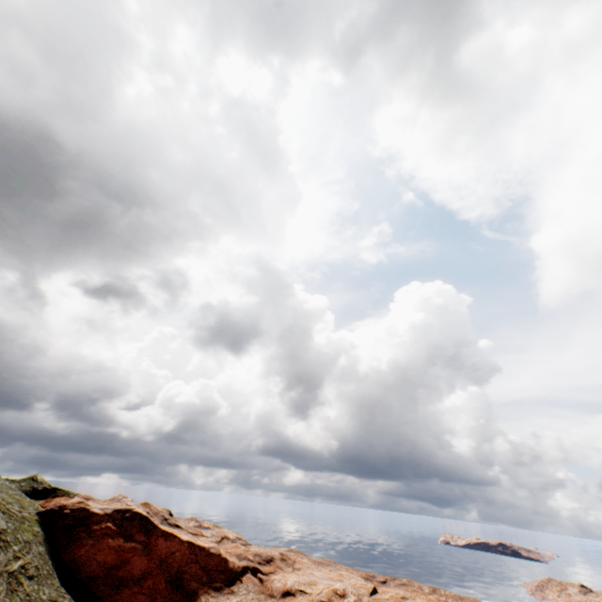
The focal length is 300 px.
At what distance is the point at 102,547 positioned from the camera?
32.5 meters

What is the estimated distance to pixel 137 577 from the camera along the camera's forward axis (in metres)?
32.2

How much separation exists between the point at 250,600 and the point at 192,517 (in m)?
25.0

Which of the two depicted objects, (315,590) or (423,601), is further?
(423,601)

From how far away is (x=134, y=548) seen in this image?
1331 inches

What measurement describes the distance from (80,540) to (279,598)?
25.2 meters

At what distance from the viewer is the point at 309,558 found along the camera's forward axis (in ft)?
172

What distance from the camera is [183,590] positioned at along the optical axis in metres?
33.6

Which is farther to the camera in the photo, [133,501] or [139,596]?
[133,501]

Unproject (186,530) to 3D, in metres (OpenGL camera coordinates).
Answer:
(-19.55, -39.35, -51.50)

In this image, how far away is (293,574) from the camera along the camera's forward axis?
147ft

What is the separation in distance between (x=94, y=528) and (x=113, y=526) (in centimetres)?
184

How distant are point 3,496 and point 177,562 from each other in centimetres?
1969

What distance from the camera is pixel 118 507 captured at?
36250mm

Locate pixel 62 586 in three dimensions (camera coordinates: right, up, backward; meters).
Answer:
(-22.28, -26.67, -28.12)

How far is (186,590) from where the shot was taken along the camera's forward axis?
33781 mm

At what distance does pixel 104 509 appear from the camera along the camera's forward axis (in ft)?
116

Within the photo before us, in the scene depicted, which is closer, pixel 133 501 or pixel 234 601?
pixel 234 601

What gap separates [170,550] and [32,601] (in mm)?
12900

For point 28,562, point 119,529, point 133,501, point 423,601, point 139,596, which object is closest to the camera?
point 28,562

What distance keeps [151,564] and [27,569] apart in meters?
11.4

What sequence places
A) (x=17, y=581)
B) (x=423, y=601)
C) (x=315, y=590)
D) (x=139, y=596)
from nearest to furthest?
(x=17, y=581), (x=139, y=596), (x=315, y=590), (x=423, y=601)

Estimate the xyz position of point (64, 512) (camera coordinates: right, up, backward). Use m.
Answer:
(-26.43, -23.59, -33.62)
